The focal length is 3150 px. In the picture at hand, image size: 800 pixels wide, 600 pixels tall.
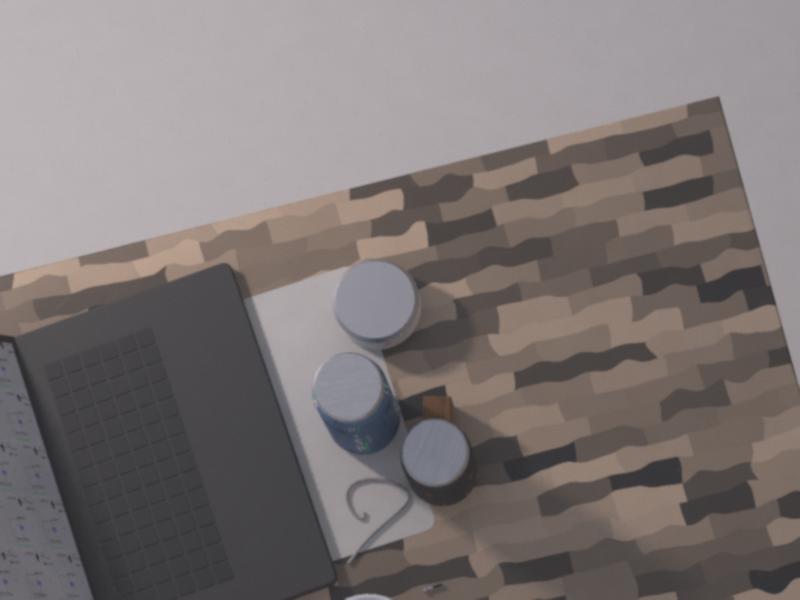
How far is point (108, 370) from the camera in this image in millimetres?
3087

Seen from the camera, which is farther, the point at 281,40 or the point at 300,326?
the point at 281,40

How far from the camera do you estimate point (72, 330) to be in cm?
310.2

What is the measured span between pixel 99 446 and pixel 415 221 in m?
0.381

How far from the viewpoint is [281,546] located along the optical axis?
9.935 ft

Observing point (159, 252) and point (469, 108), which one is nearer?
point (159, 252)

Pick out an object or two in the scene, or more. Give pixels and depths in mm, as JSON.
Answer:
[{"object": "can", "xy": [376, 304], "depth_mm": 3056}]

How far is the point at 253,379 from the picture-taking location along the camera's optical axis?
10.081 ft

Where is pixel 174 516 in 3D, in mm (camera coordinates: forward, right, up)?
(3045, -218, -209)

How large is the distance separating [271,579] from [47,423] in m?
0.272

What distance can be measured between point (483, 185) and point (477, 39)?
3.196 ft

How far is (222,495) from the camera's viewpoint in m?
3.046

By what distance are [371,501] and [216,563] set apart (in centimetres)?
16.1

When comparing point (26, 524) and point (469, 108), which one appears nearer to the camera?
point (26, 524)

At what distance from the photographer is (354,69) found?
160.10 inches

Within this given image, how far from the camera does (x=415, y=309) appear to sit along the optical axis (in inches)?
120.21

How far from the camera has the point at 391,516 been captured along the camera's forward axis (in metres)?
3.034

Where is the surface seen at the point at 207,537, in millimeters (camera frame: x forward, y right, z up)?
(3036, -185, -229)
